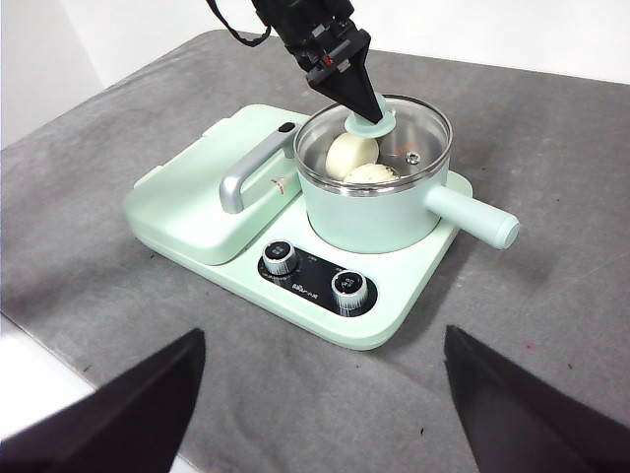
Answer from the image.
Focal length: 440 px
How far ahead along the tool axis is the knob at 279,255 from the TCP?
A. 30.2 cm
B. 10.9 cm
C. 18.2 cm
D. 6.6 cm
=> A.
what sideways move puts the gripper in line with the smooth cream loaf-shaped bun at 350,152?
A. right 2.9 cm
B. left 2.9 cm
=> A.
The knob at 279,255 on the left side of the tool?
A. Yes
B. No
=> A.
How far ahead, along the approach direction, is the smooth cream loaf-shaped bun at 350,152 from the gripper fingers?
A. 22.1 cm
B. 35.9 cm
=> B.
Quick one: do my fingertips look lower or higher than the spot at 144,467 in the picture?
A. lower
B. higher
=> B.
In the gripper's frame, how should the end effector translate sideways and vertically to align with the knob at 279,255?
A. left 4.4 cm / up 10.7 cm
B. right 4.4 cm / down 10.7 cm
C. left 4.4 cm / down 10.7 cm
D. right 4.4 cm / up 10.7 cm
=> C.
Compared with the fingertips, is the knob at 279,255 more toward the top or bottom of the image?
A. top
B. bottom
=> A.
